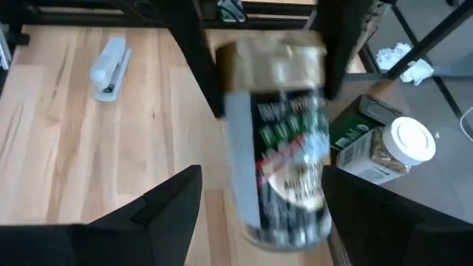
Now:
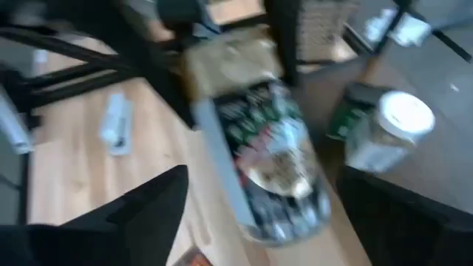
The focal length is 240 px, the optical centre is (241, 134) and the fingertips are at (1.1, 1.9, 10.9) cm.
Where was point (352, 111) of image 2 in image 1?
[358, 126]
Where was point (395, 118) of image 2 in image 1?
[402, 142]
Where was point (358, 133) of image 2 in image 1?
[358, 147]
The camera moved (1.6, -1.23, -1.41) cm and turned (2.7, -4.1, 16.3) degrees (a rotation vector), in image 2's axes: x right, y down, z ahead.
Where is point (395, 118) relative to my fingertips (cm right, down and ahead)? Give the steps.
In image 1: (402, 142)
Lens distortion: small
Corrected for the turn = (402, 142) rotated by (-2.7, 4.1, -16.3) degrees = (425, 104)
Shift in x = 425 - 395 = 30 px
Pixels from centre = 425 - 241 = 184 px
Depth = (focal length * move right - pixels from centre * move ahead) / shift = (240 * 1.6 - 184 * (-1.41)) / 30 = (384 - (-259.44)) / 30 = 643.44 / 30 = 21.4 cm
Right of the camera ≈ 13.9 cm
Down from the camera ≈ -1.5 cm
From the fingertips = (right, down, depth) - fingertips = (13.9, -1.5, 21.4) - (1.1, 1.9, 10.9) = (12.8, -3.4, 10.5) cm
Between the fingers? no
